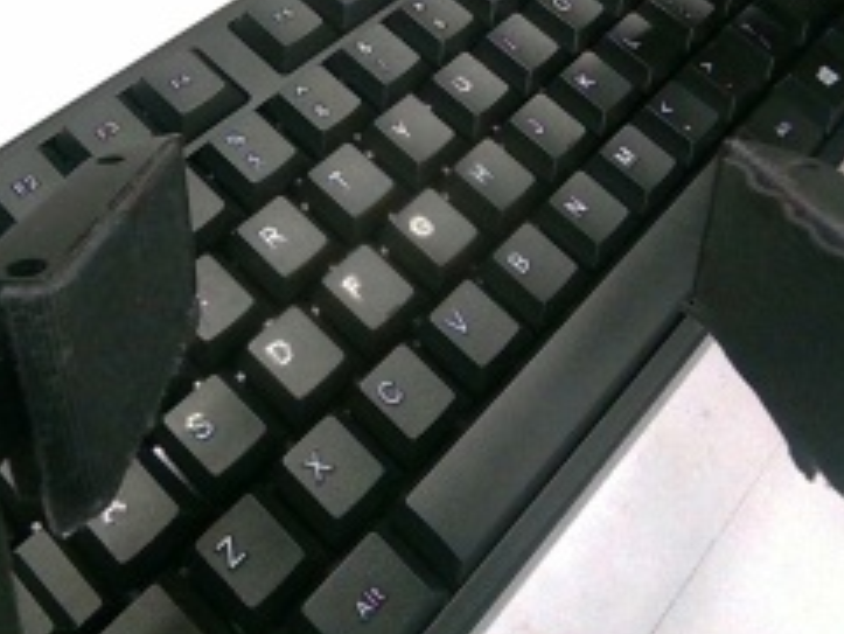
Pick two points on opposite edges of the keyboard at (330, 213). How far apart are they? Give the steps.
Actual size: about 13.0 cm
Edge pixels: (209, 19), (537, 541)
Apparent size = sqrt((537 - 209)^2 + (541 - 19)^2) = 616 px
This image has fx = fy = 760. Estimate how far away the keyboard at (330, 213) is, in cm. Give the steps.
Depth = focal length * actual size / apparent size = 760 * 13.0 / 616 = 16.0 cm
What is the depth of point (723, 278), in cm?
10.0
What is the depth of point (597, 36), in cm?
18.7
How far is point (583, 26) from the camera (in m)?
0.181
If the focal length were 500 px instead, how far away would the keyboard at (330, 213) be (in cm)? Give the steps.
Depth = focal length * actual size / apparent size = 500 * 13.0 / 616 = 10.6 cm
